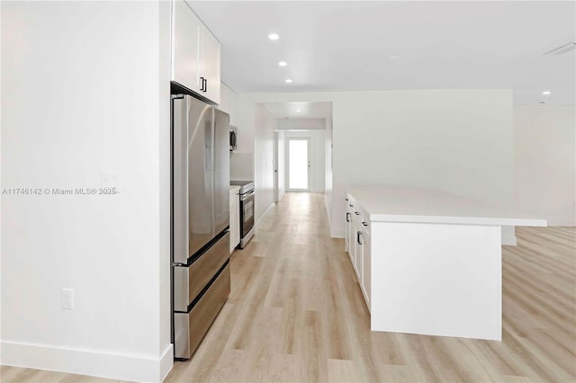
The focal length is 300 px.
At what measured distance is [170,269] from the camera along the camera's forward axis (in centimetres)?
181

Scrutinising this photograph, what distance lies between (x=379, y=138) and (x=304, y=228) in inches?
81.5

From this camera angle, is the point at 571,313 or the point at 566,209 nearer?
the point at 571,313

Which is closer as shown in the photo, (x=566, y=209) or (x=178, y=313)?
(x=178, y=313)

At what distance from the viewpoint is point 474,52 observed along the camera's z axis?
9.91 feet

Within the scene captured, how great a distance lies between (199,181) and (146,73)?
2.24 ft

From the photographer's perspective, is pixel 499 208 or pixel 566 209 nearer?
pixel 499 208

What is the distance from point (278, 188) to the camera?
30.9 ft

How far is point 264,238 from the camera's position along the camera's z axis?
4.86 meters

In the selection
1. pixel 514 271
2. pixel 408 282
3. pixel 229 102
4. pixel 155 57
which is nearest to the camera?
pixel 155 57

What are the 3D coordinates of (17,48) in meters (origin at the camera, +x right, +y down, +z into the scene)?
(-1.57, -0.83, 1.76)

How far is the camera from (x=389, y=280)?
2152 millimetres

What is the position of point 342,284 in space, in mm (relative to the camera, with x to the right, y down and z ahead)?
(546, 935, 3045)

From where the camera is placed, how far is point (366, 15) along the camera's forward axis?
2.25m

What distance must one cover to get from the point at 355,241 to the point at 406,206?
86 centimetres

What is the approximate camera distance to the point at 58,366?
5.82ft

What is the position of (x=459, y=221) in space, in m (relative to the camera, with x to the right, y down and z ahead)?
(1.10, 0.19, 1.95)

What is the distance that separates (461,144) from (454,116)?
1.43ft

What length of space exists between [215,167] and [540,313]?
286 cm

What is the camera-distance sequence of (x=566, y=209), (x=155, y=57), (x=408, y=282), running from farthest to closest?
(x=566, y=209)
(x=408, y=282)
(x=155, y=57)

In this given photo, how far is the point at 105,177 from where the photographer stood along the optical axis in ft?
5.62

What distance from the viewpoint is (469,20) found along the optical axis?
7.57ft

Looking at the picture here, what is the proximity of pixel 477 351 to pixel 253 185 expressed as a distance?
3602 mm
